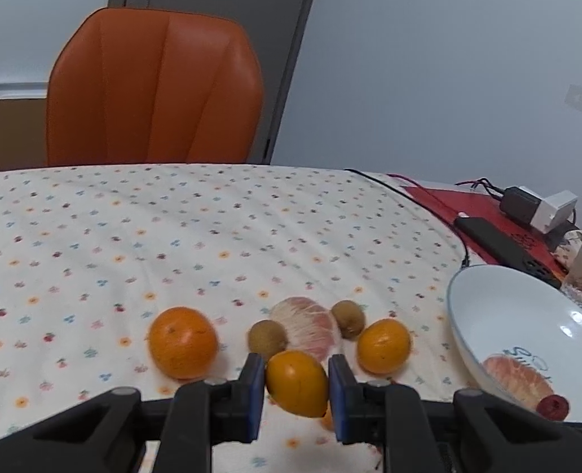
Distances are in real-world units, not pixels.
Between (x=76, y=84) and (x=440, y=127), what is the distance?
958 millimetres

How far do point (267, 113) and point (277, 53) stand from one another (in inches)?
12.04

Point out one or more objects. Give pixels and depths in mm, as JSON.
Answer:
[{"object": "cloth", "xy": [22, 255], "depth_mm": 291}, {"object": "red fruit", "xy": [555, 406], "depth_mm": 234}]

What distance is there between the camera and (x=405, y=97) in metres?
1.26

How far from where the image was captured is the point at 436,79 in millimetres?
1134

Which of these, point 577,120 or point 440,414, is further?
point 577,120

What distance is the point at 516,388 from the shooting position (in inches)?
10.39

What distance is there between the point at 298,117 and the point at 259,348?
1731 millimetres

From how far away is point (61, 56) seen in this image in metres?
0.73

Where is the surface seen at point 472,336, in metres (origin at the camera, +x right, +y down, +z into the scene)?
(0.155, 0.084, 0.329)

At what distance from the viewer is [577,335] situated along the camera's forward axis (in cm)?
34.3

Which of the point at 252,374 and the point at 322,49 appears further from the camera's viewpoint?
the point at 322,49

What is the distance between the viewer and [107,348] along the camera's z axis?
0.24 meters

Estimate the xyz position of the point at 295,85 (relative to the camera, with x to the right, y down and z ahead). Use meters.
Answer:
(0.020, -0.711, 1.895)

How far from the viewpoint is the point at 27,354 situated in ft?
0.71

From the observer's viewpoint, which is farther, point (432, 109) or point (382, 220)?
point (432, 109)

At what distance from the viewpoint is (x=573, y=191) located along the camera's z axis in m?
0.78

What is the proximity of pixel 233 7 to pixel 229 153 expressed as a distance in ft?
3.56
